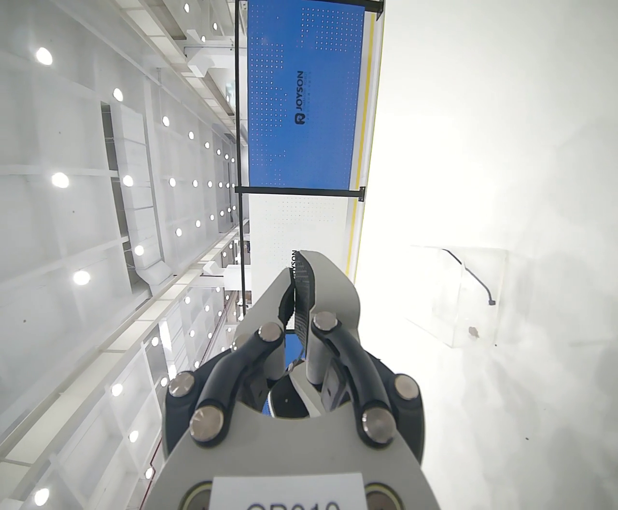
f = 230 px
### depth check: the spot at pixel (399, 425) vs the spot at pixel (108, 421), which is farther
The spot at pixel (108, 421)

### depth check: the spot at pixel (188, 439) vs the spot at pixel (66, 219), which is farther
The spot at pixel (66, 219)

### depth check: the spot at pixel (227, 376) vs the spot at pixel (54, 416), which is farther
The spot at pixel (54, 416)

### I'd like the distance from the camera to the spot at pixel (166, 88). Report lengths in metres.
5.33 metres

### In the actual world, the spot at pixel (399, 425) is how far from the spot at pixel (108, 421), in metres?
4.83 metres

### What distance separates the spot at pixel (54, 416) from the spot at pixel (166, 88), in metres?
6.60 metres

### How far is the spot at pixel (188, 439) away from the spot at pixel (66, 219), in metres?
4.47 metres

